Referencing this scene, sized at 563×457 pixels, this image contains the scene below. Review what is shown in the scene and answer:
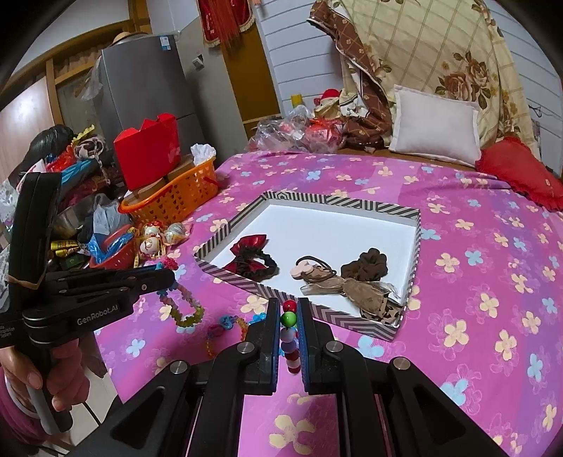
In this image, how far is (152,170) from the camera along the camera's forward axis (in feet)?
1.559

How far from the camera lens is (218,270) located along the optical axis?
0.319 meters

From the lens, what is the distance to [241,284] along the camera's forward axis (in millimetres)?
302

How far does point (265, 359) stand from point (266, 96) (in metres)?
1.452

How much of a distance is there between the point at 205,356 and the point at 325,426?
167mm

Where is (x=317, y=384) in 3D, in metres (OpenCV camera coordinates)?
(0.011, 0.044, 0.061)

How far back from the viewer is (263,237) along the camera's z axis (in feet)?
1.245

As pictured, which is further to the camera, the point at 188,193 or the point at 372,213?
the point at 188,193

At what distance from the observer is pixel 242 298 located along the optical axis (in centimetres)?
30.5

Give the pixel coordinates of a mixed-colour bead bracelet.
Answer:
[289, 318]

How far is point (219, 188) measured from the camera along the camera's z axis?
2.203 ft

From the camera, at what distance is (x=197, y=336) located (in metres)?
0.266

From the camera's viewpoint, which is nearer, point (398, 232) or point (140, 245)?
point (398, 232)

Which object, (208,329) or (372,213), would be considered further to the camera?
(372,213)

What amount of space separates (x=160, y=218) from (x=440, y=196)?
688 mm

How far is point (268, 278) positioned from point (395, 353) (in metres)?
0.204

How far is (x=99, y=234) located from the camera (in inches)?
18.22

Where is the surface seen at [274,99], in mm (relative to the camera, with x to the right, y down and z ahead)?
(-54, -929, 1109)
